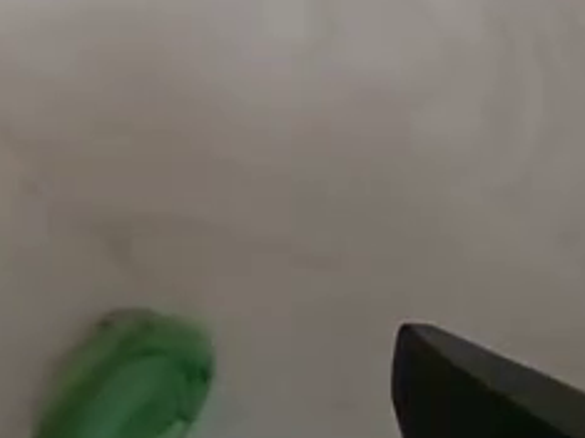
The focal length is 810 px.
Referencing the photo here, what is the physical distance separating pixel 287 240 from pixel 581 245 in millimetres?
54

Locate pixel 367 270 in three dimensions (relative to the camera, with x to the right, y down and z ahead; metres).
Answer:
(0.013, 0.009, 0.157)

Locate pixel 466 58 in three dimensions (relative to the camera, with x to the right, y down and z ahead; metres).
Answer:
(0.029, -0.028, 0.152)

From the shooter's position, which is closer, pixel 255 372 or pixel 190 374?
pixel 190 374

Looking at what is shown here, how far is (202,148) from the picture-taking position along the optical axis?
0.478ft

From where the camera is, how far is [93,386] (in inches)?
5.16

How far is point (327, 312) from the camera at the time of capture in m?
0.157

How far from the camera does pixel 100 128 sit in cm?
14.1

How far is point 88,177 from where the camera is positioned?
142mm

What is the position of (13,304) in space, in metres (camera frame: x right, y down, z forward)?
(-0.052, 0.016, 0.144)

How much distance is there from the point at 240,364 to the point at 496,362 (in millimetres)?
64

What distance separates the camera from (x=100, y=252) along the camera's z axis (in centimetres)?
14.6

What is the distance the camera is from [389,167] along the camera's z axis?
15.3cm

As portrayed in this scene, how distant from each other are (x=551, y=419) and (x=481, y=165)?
0.077 metres

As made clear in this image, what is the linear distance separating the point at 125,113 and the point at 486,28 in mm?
64

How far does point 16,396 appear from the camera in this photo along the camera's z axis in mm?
148

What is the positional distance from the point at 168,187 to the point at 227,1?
0.034 metres

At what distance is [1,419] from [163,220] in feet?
0.165

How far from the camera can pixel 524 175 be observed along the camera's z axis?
15.9cm
